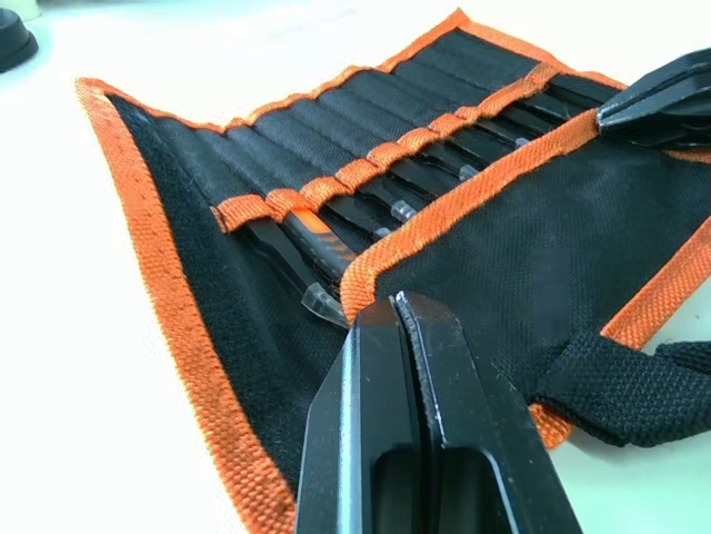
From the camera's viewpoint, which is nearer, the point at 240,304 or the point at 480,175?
the point at 240,304

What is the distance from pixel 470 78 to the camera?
0.646ft

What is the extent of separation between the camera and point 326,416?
0.064m

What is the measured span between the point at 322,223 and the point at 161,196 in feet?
0.155

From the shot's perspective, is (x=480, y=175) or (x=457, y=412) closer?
(x=457, y=412)

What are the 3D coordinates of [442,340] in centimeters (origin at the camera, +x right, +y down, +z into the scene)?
(1.5, 1.3, 7.3)

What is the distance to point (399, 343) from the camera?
0.247 feet

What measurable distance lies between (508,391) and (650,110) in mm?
136

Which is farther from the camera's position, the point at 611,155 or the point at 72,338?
the point at 611,155

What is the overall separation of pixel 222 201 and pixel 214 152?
3.2 cm

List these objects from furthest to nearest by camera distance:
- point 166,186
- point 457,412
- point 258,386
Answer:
point 166,186 > point 258,386 > point 457,412

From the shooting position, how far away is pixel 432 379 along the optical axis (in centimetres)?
6.5

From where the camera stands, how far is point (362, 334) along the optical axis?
78 mm

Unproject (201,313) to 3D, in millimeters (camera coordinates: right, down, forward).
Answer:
(-37, 11, 104)

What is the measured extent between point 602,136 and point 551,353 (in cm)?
10.6

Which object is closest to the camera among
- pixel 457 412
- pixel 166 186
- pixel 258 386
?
pixel 457 412

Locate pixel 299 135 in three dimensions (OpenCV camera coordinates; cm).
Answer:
(-2.2, -5.1, 17.2)

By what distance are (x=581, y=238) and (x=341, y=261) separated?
0.075 meters

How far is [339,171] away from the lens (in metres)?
0.153

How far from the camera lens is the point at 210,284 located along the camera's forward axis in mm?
113

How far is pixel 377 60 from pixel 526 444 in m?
0.199

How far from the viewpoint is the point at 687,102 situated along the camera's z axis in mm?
144

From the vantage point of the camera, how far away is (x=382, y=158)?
0.159m
